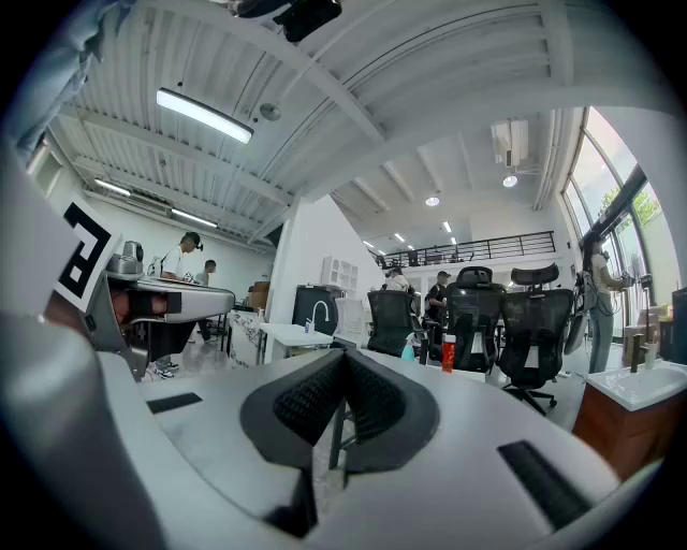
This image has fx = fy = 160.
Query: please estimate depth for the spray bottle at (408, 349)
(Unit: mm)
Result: 865 mm
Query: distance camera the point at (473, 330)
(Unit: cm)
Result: 96.5 cm
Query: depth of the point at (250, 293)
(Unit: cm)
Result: 294.1 cm
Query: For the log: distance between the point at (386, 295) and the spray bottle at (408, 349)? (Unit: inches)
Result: 24.4 in
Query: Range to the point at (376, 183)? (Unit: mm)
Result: 5720 mm
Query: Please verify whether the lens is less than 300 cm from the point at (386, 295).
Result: yes
